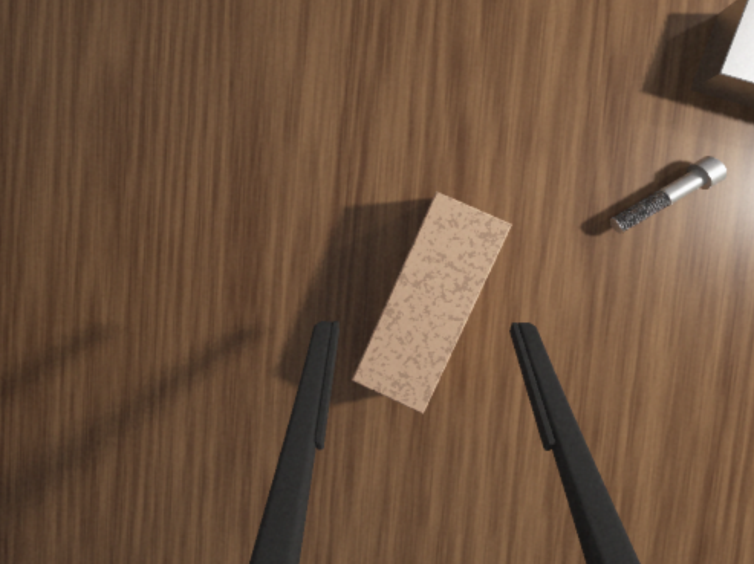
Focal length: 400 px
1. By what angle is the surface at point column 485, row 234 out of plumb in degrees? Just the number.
90
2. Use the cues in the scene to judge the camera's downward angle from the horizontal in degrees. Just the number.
80
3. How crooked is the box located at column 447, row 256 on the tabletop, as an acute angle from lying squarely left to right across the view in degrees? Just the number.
66
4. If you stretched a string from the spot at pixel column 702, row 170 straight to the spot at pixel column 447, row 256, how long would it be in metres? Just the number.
0.14
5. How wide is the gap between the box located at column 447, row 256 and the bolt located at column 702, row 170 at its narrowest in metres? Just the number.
0.06
